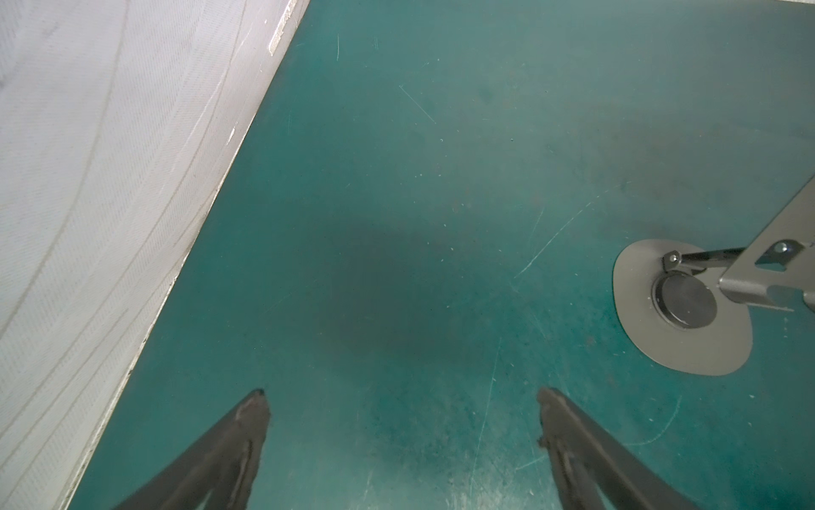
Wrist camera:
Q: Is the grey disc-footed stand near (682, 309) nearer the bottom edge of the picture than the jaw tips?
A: no
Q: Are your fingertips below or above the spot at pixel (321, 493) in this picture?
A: above
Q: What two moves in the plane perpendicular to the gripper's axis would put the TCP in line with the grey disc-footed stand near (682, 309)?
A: 183 millimetres right, 29 millimetres down
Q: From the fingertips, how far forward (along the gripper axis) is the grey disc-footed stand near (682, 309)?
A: 86 millimetres
